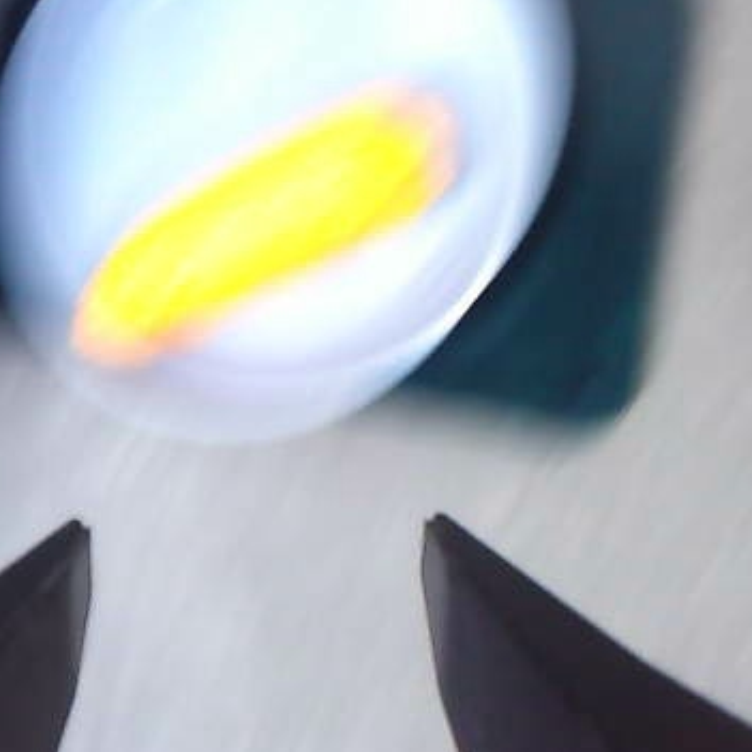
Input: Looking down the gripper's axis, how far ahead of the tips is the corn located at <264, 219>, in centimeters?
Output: 17.0 centimeters
